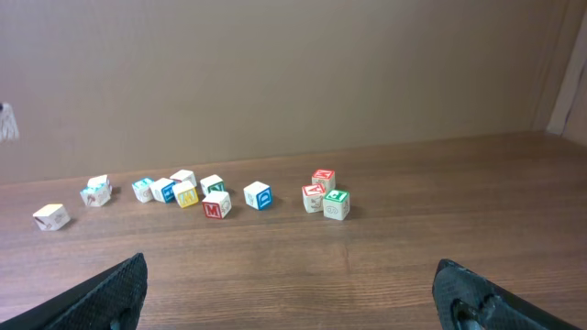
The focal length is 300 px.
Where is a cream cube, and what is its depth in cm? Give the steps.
Pixel: (51, 216)
Endpoints: (44, 206), (59, 228)
Size in the image = sqrt((59 - 44)^2 + (228 - 206)^2) = 27 px
Actual size ≈ 4.3 cm
Distance = focal length * actual size / size in the image = 300 * 4.3 / 27 = 47.8 cm
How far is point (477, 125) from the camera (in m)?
0.629
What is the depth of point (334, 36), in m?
0.546
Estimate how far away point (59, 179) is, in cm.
64.8
